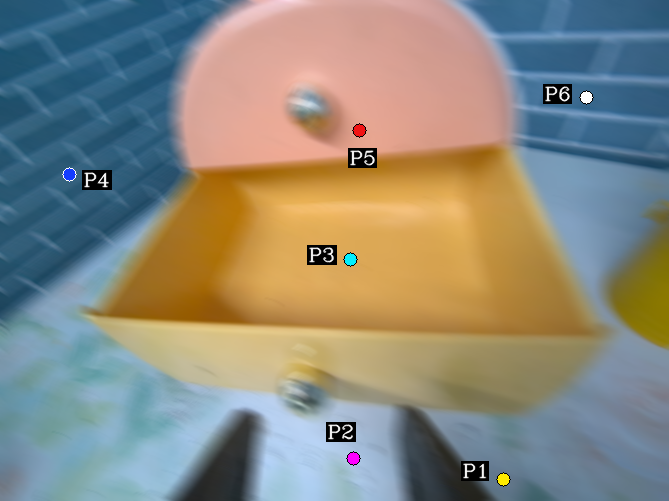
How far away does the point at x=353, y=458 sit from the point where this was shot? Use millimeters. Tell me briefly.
Maybe 230 mm.

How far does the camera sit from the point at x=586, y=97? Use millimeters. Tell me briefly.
404 mm.

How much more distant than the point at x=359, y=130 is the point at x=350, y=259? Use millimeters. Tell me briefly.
by 55 mm

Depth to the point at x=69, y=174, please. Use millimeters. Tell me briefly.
Looks like 454 mm.

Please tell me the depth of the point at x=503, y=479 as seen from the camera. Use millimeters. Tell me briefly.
210 mm, roughly.

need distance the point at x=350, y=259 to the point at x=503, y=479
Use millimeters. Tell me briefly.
Looks like 190 mm.

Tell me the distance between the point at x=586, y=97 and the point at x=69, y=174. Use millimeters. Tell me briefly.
Looks like 790 mm.

